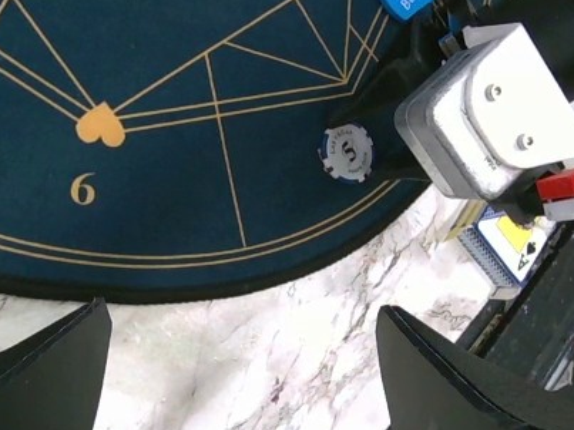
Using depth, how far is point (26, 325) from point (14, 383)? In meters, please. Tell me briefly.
The estimated distance from point (14, 383) to point (26, 325) is 0.182 meters.
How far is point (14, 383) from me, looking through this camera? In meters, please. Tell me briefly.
In this image, the depth of point (14, 383) is roughly 0.090 meters.
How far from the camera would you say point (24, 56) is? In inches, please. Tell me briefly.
In this image, the depth of point (24, 56) is roughly 10.4 inches.
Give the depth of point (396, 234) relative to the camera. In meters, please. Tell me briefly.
The z-distance from the camera to point (396, 234) is 0.376 meters.
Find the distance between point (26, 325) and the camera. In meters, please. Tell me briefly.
Looking through the camera, point (26, 325) is about 0.253 meters away.
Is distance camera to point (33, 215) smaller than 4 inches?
No
